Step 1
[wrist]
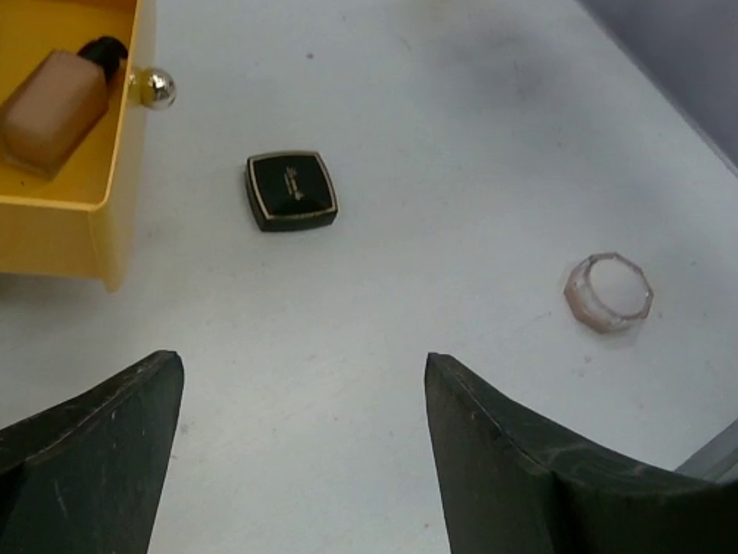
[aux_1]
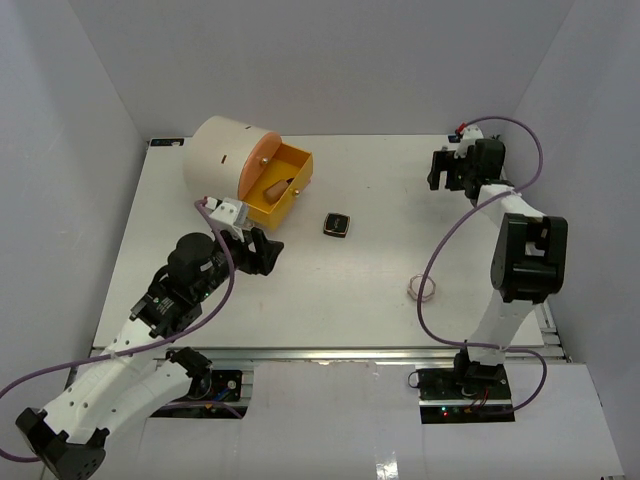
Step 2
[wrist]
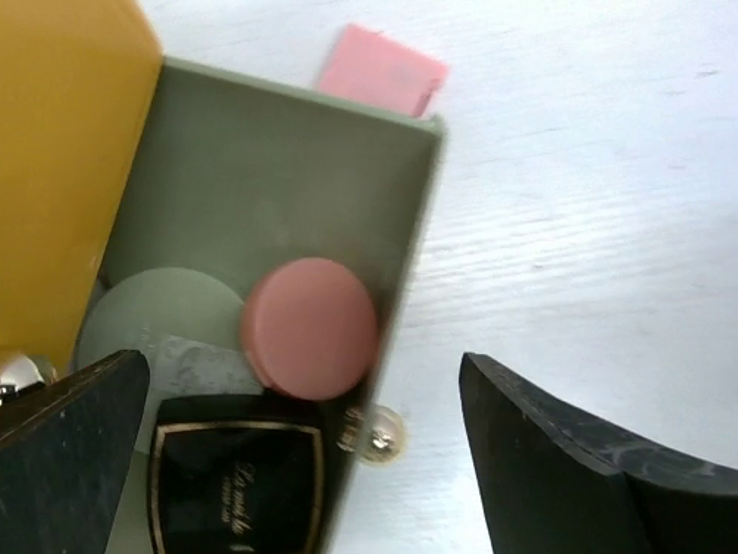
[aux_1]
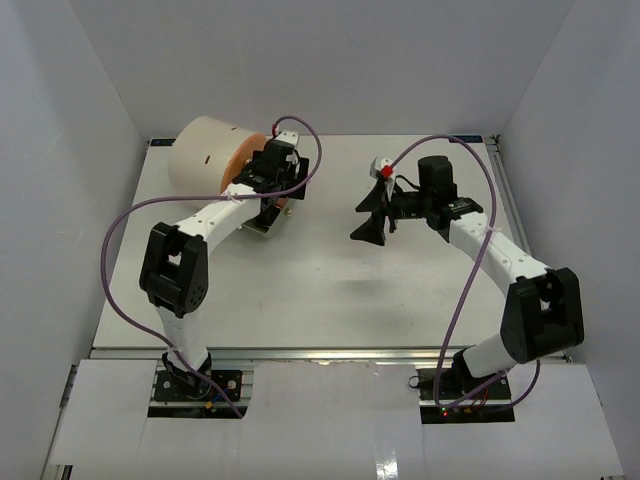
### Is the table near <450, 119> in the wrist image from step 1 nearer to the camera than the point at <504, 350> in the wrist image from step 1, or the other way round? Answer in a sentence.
Of the point at <504, 350> in the wrist image from step 1 and the table near <450, 119> in the wrist image from step 1, the one in front from the camera's view is the point at <504, 350> in the wrist image from step 1.

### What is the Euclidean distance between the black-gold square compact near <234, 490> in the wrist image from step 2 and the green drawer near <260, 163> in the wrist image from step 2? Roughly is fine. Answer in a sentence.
distance from the black-gold square compact near <234, 490> in the wrist image from step 2 to the green drawer near <260, 163> in the wrist image from step 2 is roughly 0.12 m

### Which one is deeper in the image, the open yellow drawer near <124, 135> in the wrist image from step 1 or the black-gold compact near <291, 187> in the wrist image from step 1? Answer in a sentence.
Ranking the black-gold compact near <291, 187> in the wrist image from step 1 and the open yellow drawer near <124, 135> in the wrist image from step 1 by depth, the farther comes out as the black-gold compact.

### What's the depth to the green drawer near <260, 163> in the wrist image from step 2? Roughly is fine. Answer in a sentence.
The distance between the lens and the green drawer near <260, 163> in the wrist image from step 2 is 0.20 m.

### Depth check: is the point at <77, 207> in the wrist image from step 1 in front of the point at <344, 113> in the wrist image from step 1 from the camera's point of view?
Yes

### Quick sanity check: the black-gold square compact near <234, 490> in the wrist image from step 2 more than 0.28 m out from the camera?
No

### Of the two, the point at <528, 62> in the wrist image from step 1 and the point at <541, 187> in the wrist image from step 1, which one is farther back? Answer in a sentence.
From the camera's viewpoint, the farther of the point at <528, 62> in the wrist image from step 1 and the point at <541, 187> in the wrist image from step 1 is the point at <528, 62> in the wrist image from step 1.

